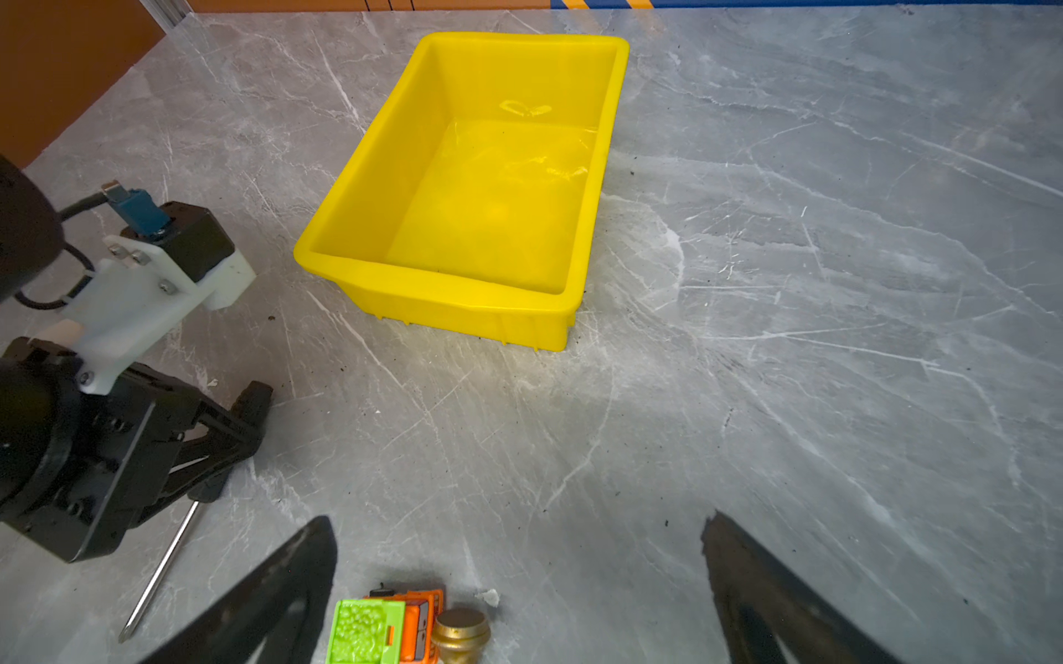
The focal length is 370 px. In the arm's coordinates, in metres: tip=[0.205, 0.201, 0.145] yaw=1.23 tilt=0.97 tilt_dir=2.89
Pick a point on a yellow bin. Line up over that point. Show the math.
Yellow bin: pixel (448, 231)
Going straight down, the gripper lands at: (548, 534)
Offset right in the picture ≈ -0.076 m
Offset up in the picture ≈ 0.214 m
Picture right, in the arm's axes = (cos(yaw), sin(yaw)) = (cos(1.23), sin(1.23)) = (0.334, 0.942)
Picture up, in the arm's axes = (-sin(yaw), cos(yaw)) = (-0.942, 0.334)
Move = offset right * picture right + offset up * picture up = -0.076 * (0.334, 0.942) + 0.214 * (-0.942, 0.334) = (-0.227, 0.000) m
Goal = tip + move = (0.205, 0.201) + (-0.227, 0.000) = (-0.022, 0.201) m
Distance to move = sqrt((-0.227)^2 + 0.000^2) = 0.227 m
Already lined up (within 0.02 m)? 0.227 >= 0.02, so no
